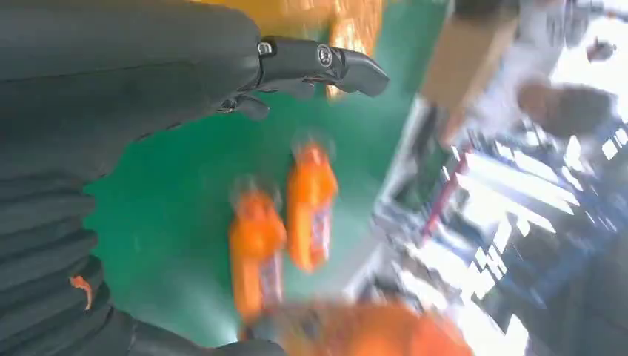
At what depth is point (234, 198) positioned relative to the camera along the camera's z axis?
16.83 inches

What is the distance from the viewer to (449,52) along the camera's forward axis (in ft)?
2.61

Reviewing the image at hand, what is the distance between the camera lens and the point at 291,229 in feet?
1.82

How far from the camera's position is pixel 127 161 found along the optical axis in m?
0.27

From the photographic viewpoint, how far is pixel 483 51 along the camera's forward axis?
0.75m

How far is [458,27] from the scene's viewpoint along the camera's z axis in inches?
29.73

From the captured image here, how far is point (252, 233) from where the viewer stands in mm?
437

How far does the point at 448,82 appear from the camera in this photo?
0.83 meters

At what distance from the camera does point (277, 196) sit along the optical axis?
53.1cm
